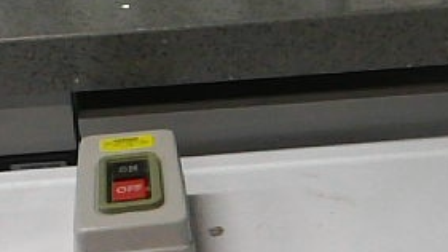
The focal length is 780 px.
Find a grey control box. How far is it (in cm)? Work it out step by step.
Position in the image: (131, 212)
Edge pixels: (74, 224), (186, 207)
Span in pixels = √((186 - 74)² + (224 - 207)²) = 113 px
Real span ≈ 5.5 cm
Distance from the camera = focal length × real span / span in pixels = 780 × 5.5 / 113 = 38.0 cm
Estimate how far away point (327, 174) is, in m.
0.500
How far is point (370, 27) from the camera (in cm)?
48.5
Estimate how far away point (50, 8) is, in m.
0.540
